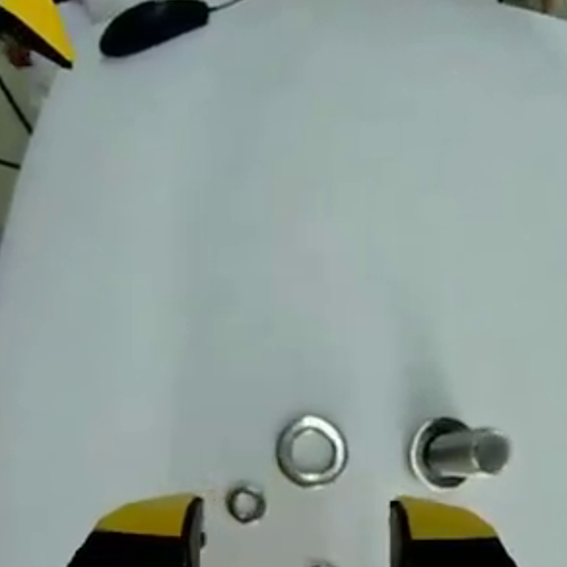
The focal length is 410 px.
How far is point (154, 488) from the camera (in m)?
0.195
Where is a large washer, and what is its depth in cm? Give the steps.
Position in the image: (311, 449)
Opposite edges: (285, 426), (336, 477)
Span in the image = sqrt((336 - 285)**2 + (477 - 426)**2) = 72 px
Actual span ~ 3.6 cm
Distance from the camera = focal length * actual span / span in the image = 410 * 3.6 / 72 = 20.5 cm
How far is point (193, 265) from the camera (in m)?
0.233
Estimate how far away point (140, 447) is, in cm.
20.2
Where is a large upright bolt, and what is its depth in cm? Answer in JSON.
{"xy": [457, 453], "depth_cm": 14.6}
